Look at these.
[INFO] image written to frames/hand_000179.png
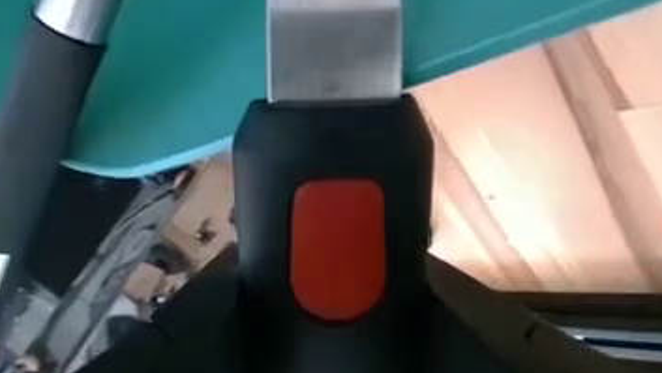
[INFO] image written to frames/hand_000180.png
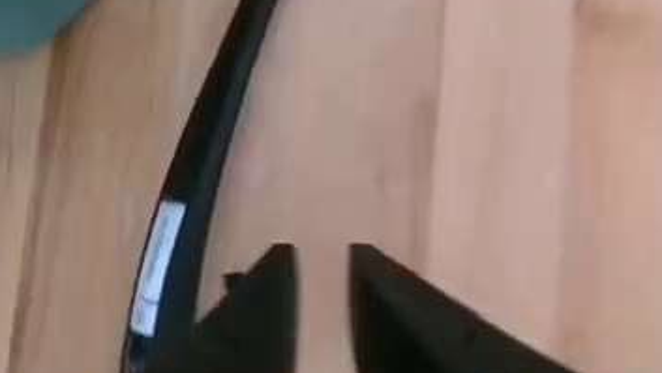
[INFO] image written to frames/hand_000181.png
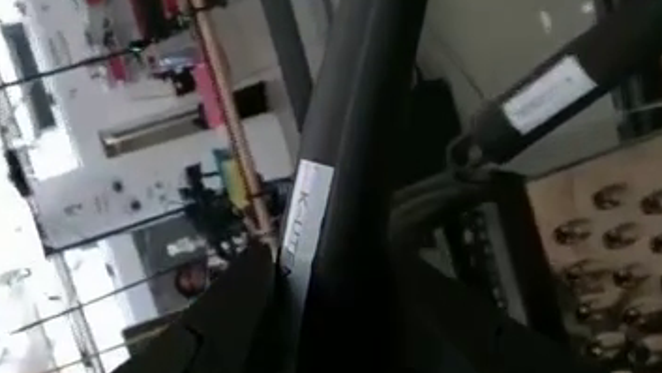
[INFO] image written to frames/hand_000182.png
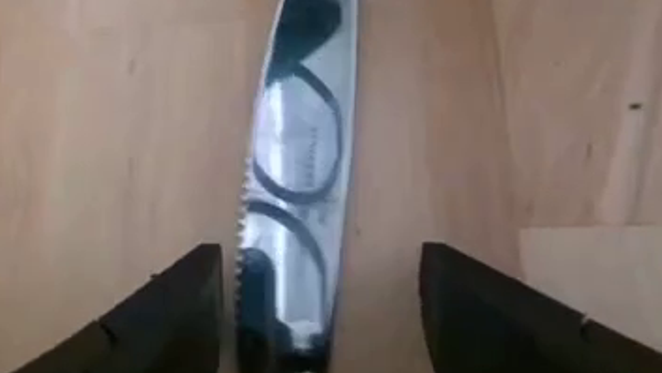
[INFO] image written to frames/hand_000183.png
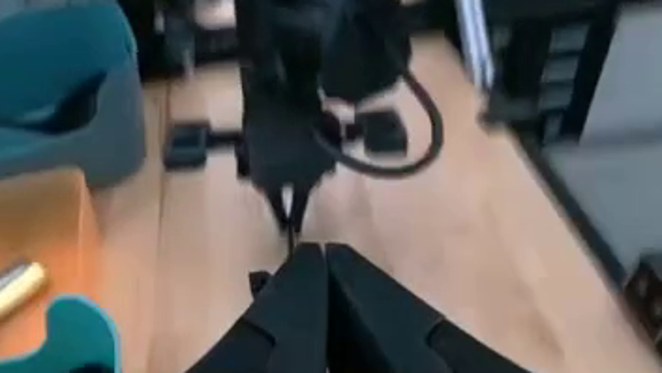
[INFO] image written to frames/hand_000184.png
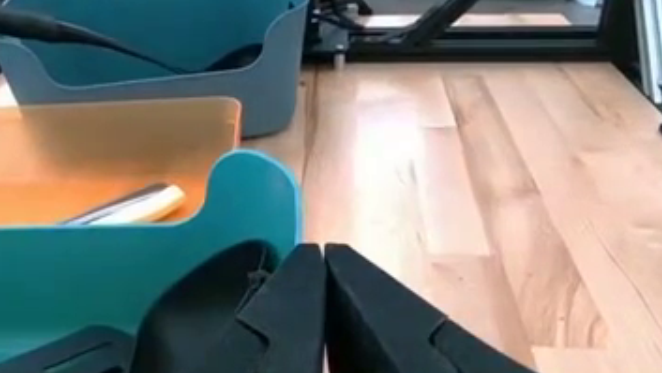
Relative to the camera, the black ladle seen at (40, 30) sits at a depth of 0.48 m.
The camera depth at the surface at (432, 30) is 0.73 m.
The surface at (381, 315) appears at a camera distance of 0.08 m.
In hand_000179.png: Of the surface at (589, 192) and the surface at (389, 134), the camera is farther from the surface at (589, 192).
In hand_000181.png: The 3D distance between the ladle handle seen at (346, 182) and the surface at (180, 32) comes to 3.52 m.
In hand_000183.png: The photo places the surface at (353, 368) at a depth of 0.08 m.
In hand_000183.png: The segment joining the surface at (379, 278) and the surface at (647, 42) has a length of 2.75 m.
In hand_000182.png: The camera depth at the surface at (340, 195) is 0.11 m.
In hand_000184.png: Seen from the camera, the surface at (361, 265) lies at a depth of 0.09 m.
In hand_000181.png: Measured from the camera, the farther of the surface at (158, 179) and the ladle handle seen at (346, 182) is the surface at (158, 179).
